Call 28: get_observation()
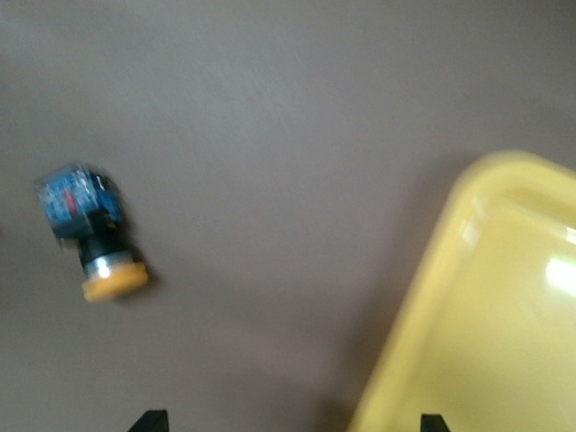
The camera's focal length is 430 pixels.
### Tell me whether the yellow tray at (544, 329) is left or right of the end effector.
right

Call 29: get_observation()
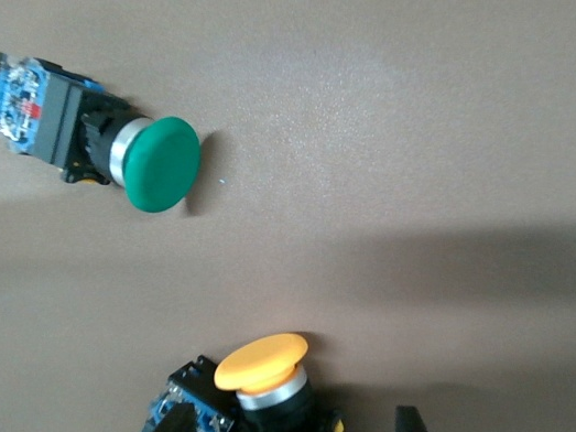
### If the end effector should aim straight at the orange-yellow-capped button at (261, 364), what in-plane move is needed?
left: 0.013 metres, then up: 0.024 metres

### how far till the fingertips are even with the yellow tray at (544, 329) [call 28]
about 0.119 metres

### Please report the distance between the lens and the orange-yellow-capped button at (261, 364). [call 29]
about 0.156 metres

